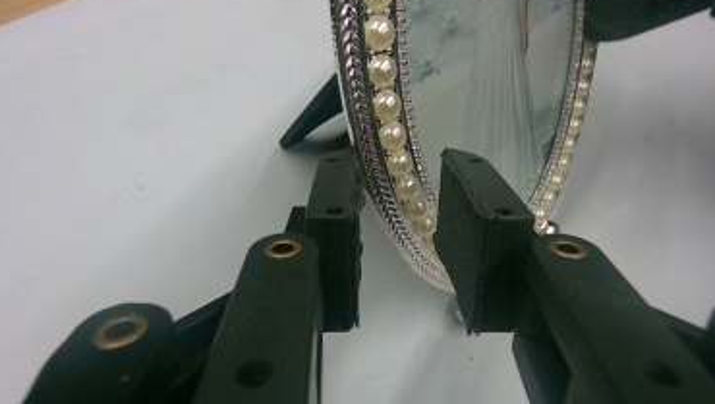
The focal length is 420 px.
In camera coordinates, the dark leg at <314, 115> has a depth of 208 mm.
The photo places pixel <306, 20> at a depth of 301 mm.
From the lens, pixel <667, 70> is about 295 mm away.
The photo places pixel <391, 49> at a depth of 89 mm.
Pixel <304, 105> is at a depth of 240 mm.
